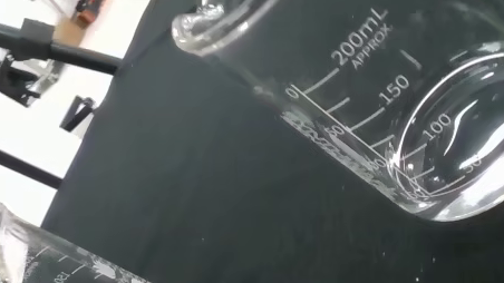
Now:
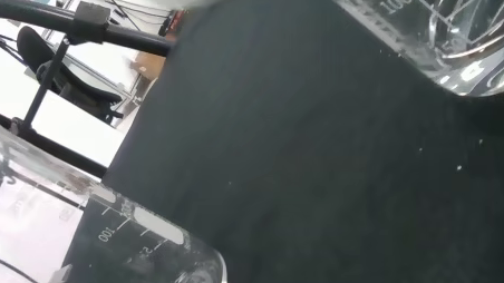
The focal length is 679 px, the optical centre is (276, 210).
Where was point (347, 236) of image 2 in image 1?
out of view
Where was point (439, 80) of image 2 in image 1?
[398, 203]
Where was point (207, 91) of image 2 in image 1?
[166, 132]
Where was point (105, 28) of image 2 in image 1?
[50, 45]
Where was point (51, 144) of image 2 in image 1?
out of view
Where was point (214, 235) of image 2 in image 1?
out of view
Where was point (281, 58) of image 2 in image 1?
[243, 120]
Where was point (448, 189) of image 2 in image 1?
out of view
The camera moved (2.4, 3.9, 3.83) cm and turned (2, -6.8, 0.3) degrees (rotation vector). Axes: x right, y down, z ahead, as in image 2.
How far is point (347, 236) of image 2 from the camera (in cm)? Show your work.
Same point in image 1: out of view, so can't triangulate
Estimated depth ~ 19.3 cm
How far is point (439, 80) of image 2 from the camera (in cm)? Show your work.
Same point in image 1: (398, 203)
Lens distortion: small
Without the rotation = (398, 203) rotated by (-2, 6.8, -0.3) degrees = (483, 226)
Disparity in y = 226 - 80 = 146 px
Pixels from centre = 226 - 210 = 16 px
Depth = (focal length * move down - pixels from centre * move ahead) / disparity = (679 * 3.9 - 16 * 3.83) / 146 = (2648.1 - 61.28) / 146 = 2586.82 / 146 = 17.7 cm
